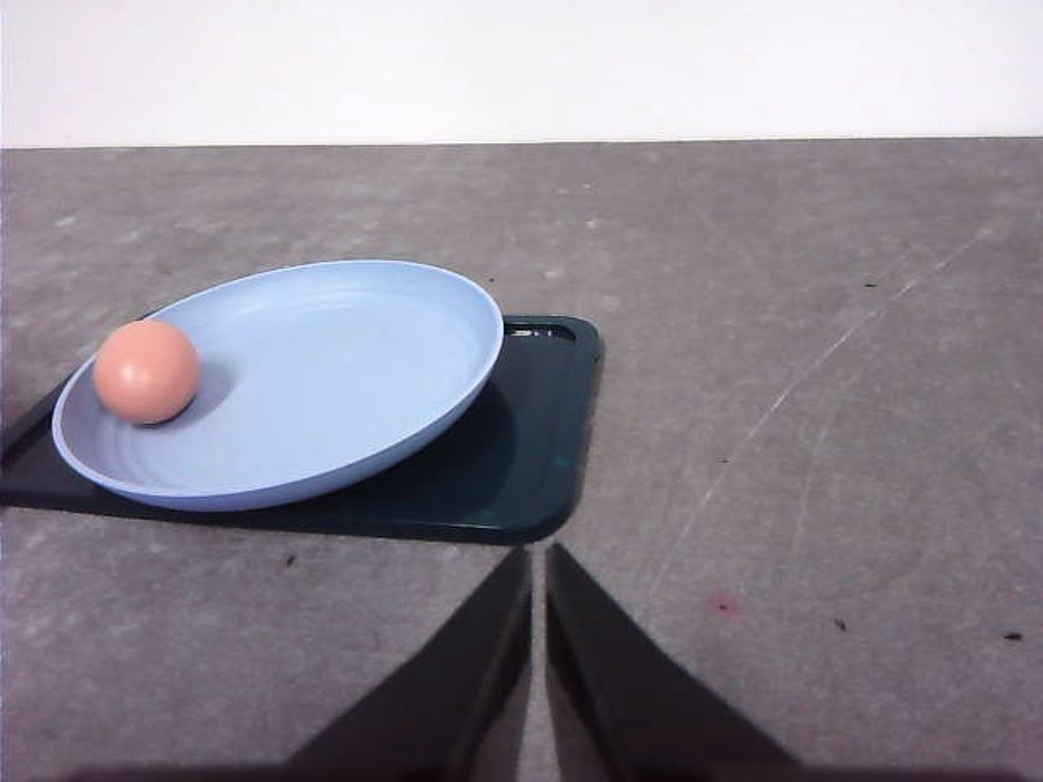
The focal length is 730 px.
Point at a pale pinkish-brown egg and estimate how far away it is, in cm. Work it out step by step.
Pixel: (149, 369)
Edge pixels: (108, 411), (185, 334)
Size in pixels = √((185 - 108)² + (411 - 334)²) = 109 px
Actual size ≈ 4.6 cm
Distance from the camera = focal length × actual size / size in pixels = 730 × 4.6 / 109 = 30.8 cm
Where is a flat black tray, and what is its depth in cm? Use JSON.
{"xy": [522, 473], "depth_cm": 30.4}
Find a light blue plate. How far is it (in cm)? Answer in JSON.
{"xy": [351, 383], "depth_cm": 35.8}
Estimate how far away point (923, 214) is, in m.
0.51
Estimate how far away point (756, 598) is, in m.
0.25
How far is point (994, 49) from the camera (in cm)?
60.5
